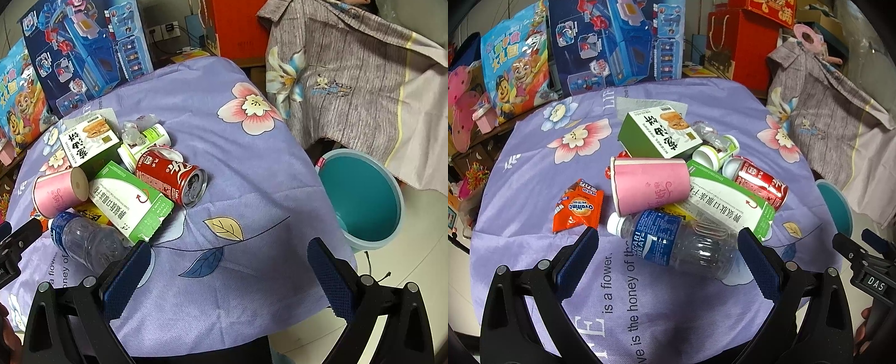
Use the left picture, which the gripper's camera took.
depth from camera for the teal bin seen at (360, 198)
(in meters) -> 0.408 m.
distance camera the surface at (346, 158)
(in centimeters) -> 37.5 cm.
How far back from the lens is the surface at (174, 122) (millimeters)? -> 382 mm.
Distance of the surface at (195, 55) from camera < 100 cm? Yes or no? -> Yes.
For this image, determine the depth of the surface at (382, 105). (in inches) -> 14.6 in.
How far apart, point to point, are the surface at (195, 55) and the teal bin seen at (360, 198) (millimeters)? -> 796 mm.
